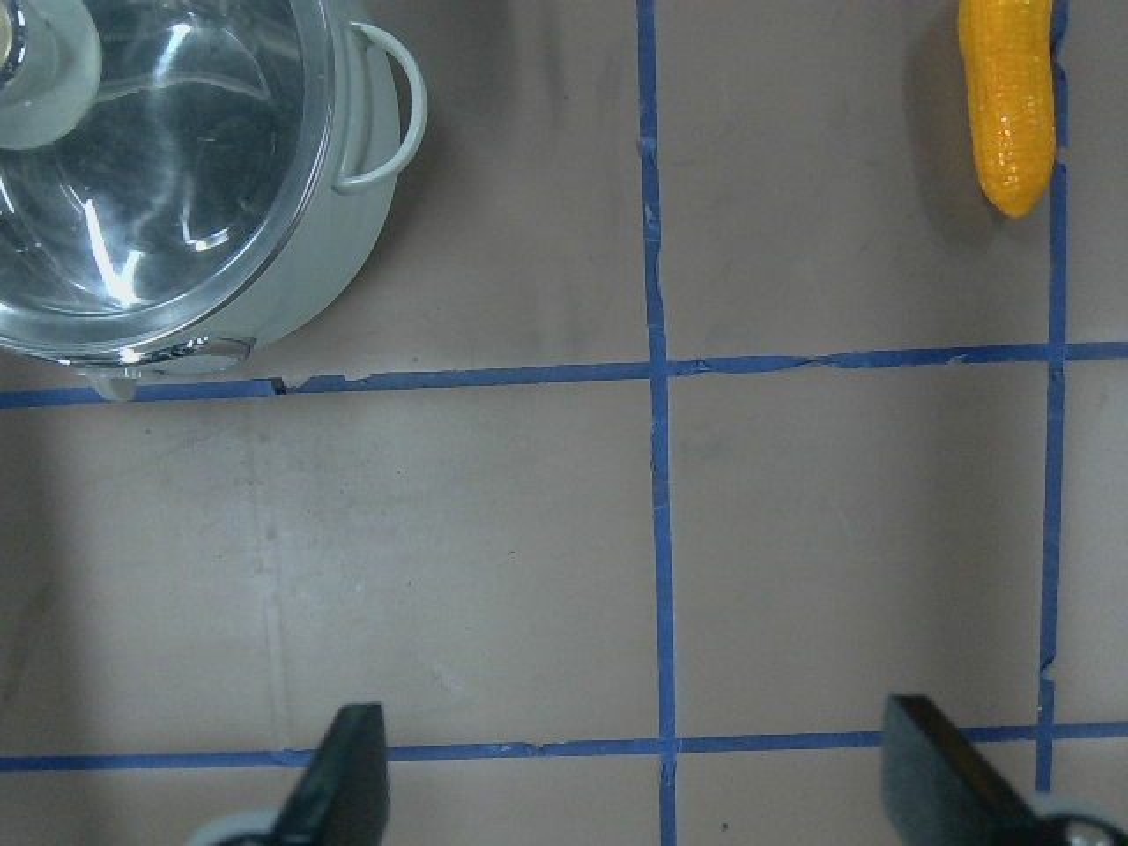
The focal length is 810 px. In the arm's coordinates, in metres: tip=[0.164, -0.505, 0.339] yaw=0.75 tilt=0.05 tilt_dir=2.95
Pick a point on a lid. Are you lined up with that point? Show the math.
Lid: pixel (150, 207)
Where the gripper would land: (607, 490)
Gap right in the image ≈ -0.220 m
Gap up in the image ≈ 0.154 m
Image right, in the arm's axes = (cos(yaw), sin(yaw)) = (cos(0.75), sin(0.75)) = (0.732, 0.682)
Image up, in the arm's axes = (-sin(yaw), cos(yaw)) = (-0.682, 0.732)
Move = gap right × image right + gap up × image up = -0.220 × (0.732, 0.682) + 0.154 × (-0.682, 0.732) = (-0.266, -0.037) m
Target = tip + move = (0.164, -0.505) + (-0.266, -0.037) = (-0.102, -0.542) m
Length of the move = √((-0.266)² + (-0.037)²) = 0.269 m
Lined up (within 0.02 m)? 0.269 ≥ 0.02, so no
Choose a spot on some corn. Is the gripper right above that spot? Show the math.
Corn: pixel (1005, 34)
Where the gripper would land: (607, 490)
Gap right in the image ≈ 0.213 m
Gap up in the image ≈ 0.247 m
Image right, in the arm's axes = (cos(yaw), sin(yaw)) = (cos(0.75), sin(0.75)) = (0.732, 0.682)
Image up, in the arm's axes = (-sin(yaw), cos(yaw)) = (-0.682, 0.732)
Move = gap right × image right + gap up × image up = 0.213 × (0.732, 0.682) + 0.247 × (-0.682, 0.732) = (-0.013, 0.326) m
Target = tip + move = (0.164, -0.505) + (-0.013, 0.326) = (0.151, -0.179) m
Length of the move = √((-0.013)² + 0.326²) = 0.326 m
Lined up (within 0.02 m)? 0.326 ≥ 0.02, so no
